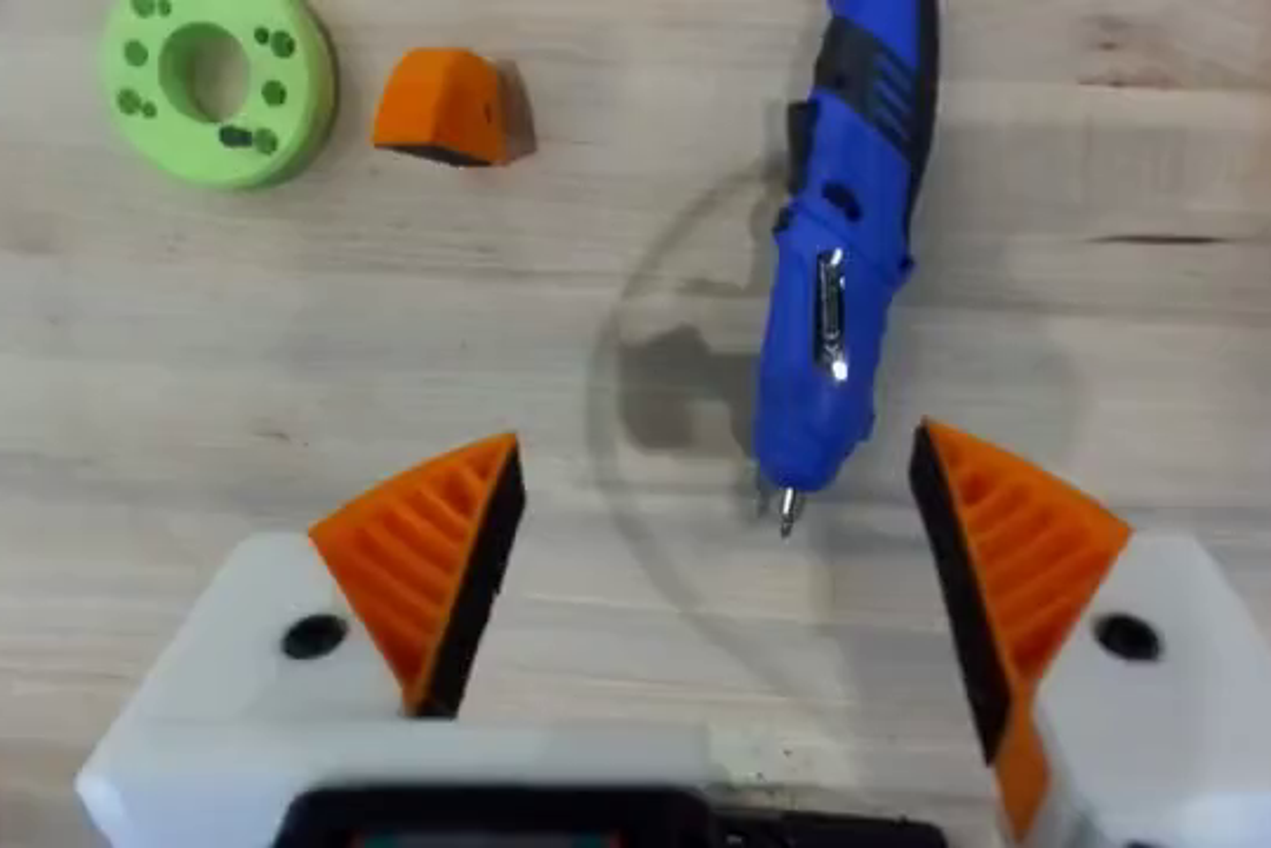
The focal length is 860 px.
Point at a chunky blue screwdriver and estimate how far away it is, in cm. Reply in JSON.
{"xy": [836, 224], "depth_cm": 31.8}
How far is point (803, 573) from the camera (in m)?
0.389
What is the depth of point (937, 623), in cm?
38.9
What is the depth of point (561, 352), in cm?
37.6
